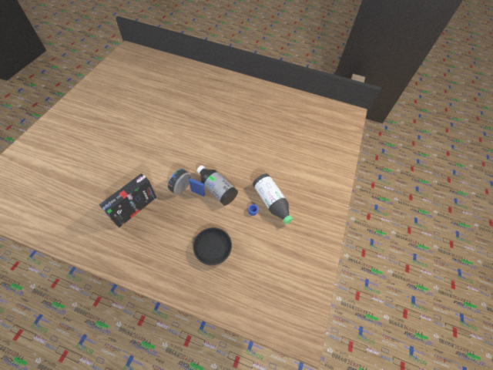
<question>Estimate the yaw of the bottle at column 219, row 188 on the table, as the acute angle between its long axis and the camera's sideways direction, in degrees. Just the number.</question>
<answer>46</answer>
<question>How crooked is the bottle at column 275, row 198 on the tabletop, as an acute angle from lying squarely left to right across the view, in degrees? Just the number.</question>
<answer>61</answer>
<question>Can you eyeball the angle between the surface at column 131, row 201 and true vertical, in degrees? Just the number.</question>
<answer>0</answer>
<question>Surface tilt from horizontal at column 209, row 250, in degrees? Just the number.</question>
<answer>0</answer>
